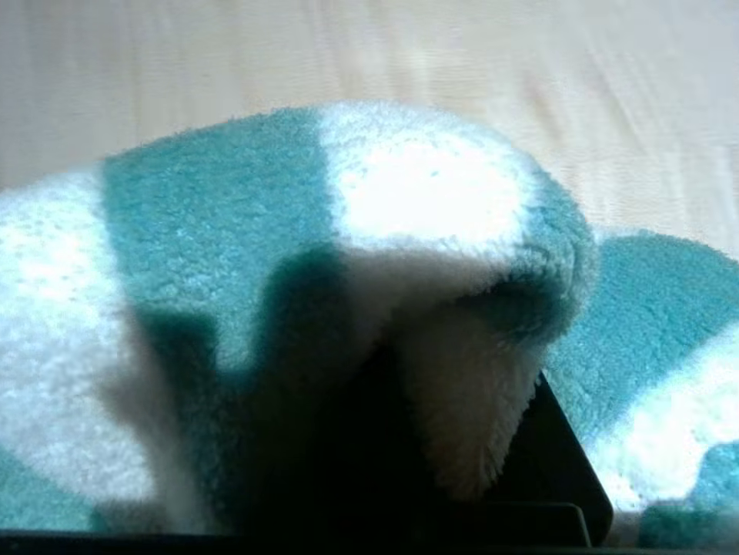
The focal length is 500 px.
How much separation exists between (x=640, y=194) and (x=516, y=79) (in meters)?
0.050

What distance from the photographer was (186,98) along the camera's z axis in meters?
0.155

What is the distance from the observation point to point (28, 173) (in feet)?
0.497

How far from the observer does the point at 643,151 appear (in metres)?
0.144

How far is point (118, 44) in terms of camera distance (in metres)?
0.160

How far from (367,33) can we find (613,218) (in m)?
0.094

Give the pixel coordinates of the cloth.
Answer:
(202, 231)

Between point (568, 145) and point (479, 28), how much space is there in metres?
0.047

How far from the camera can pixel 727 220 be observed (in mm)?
139

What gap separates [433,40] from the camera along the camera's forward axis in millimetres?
156

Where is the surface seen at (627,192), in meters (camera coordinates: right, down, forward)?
(0.075, -0.025, 0.142)

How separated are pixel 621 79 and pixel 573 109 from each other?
0.019m

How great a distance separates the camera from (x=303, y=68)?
0.155 metres

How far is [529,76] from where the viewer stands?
0.497 feet

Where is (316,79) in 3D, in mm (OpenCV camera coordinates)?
(-16, -60, 154)
